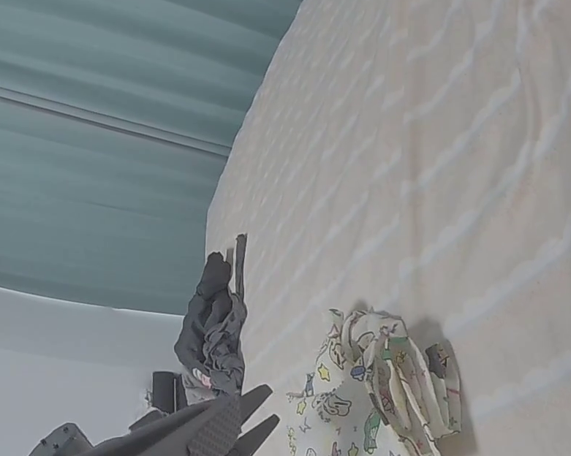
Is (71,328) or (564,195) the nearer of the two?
(564,195)

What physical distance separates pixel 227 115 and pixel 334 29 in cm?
111.2

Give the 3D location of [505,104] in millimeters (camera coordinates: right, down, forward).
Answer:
(187, -110, 281)

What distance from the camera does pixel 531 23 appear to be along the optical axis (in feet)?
0.78

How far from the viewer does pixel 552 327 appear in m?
0.21

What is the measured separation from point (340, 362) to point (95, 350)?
108.13 inches

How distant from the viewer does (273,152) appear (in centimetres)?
102.8

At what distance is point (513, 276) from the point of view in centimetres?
25.4

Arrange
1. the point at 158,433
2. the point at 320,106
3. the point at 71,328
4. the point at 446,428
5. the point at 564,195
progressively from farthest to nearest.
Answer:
the point at 71,328
the point at 320,106
the point at 446,428
the point at 564,195
the point at 158,433

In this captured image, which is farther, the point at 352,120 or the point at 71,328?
the point at 71,328

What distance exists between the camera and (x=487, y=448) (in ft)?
0.81

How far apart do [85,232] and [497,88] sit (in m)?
2.48

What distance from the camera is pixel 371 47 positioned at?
576mm

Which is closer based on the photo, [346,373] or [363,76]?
[346,373]

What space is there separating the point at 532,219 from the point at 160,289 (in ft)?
9.15

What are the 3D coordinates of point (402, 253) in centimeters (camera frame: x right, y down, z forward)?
(12.5, 2.9, 39.8)

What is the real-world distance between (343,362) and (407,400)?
11.8 centimetres

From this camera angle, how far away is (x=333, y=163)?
619mm

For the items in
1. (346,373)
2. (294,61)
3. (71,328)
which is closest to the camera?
(346,373)

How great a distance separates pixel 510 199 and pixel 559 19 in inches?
6.03

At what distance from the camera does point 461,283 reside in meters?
0.31

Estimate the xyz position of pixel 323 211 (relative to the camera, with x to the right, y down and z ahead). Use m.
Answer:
(0.061, -0.027, 0.624)

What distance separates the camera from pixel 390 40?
0.49m
